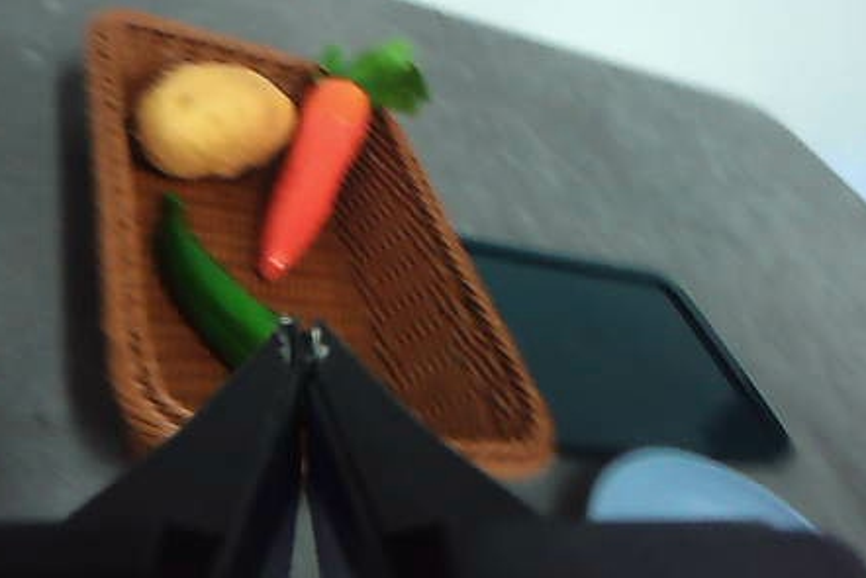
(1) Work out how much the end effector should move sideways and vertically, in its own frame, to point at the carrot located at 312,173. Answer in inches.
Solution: 0.2in right / 3.8in down
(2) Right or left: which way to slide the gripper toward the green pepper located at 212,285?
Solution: Left
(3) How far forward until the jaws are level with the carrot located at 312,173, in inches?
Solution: Roughly 13.2in
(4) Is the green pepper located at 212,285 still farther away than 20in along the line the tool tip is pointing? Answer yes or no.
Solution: No
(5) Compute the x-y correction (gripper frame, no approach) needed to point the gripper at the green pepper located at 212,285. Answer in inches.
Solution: 1.6in left / 4.6in down
